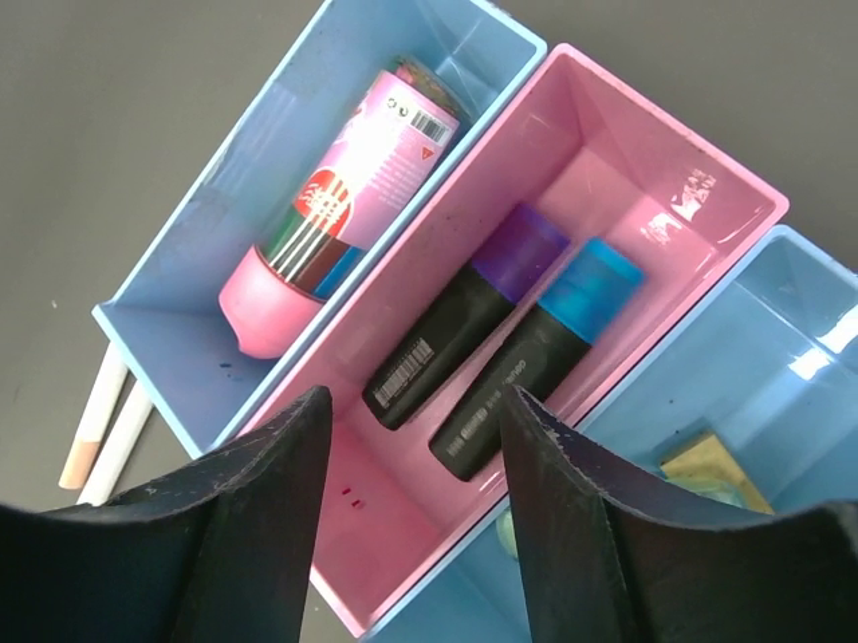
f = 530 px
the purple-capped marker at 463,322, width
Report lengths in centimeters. Roughly 2.5 centimeters.
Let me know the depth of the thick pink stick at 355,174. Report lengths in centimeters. Roughly 19.1 centimeters.
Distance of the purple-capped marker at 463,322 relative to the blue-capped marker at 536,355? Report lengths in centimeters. Roughly 3.2 centimeters.
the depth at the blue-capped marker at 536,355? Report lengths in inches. Roughly 7.7 inches.
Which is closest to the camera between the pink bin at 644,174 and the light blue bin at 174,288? The pink bin.
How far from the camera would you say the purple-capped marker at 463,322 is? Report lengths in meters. Roughly 0.208 meters.
